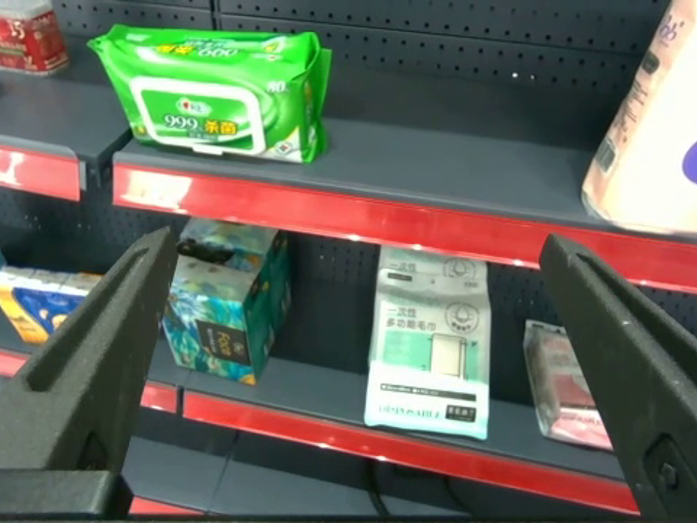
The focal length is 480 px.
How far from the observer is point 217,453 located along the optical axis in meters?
0.93

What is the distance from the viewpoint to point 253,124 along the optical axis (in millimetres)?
398

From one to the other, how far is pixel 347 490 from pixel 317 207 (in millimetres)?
694

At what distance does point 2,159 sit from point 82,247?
448mm

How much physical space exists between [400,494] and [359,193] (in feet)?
2.36

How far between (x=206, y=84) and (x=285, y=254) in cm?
37.5

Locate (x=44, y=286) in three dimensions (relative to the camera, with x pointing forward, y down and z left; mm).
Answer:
(601, 33, 395)

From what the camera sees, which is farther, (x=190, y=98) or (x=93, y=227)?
(x=93, y=227)

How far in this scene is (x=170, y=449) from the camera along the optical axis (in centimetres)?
92.1

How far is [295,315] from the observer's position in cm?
78.2

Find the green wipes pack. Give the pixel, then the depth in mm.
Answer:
[211, 95], 381 mm

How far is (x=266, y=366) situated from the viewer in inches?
27.76

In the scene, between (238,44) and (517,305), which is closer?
(238,44)

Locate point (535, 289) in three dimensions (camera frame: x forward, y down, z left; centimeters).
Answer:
(80.9, 4.7, -31.0)

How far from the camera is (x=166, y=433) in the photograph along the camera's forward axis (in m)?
0.94

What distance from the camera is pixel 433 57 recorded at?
598mm

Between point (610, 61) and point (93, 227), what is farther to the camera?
point (93, 227)

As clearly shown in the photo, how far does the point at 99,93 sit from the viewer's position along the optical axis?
50.4 centimetres
